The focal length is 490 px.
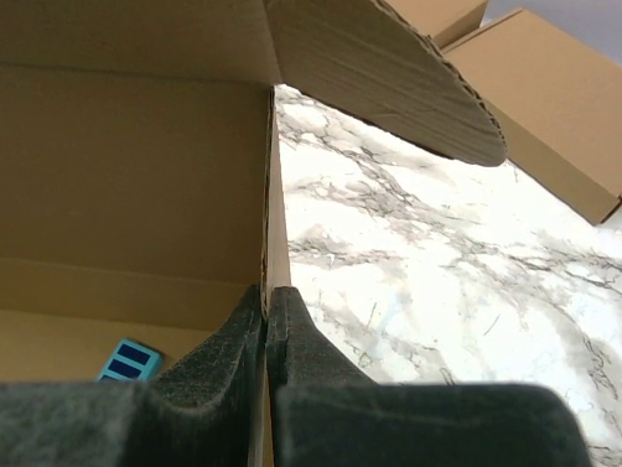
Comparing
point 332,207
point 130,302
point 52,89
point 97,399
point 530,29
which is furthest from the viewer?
point 530,29

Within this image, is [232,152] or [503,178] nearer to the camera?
[232,152]

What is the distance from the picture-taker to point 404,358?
32.8cm

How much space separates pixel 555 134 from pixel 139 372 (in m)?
0.361

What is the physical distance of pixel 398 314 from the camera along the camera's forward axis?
1.132ft

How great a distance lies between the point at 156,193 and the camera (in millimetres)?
205

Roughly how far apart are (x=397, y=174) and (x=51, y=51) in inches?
12.17

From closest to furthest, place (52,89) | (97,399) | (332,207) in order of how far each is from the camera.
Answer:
(97,399), (52,89), (332,207)

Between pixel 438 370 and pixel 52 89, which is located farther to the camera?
pixel 438 370

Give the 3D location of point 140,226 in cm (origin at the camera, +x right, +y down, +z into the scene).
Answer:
(-8.1, -0.4, 22.8)

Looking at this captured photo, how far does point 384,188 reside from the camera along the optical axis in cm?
40.3

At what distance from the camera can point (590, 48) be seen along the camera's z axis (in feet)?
1.494

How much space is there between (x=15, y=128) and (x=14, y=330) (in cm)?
20.1

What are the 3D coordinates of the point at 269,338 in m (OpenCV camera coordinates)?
(-0.009, 0.022, 0.101)

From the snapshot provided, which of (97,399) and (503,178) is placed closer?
(97,399)

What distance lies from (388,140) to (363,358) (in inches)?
7.81

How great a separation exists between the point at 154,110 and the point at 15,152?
74mm

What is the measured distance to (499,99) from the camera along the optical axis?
1.368 feet

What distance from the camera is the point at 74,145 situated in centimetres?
18.4

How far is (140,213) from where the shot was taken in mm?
220

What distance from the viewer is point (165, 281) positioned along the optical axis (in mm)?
274

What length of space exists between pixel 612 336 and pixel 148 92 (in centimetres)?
34.1

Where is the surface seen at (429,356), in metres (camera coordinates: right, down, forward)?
(0.079, 0.082, 0.329)
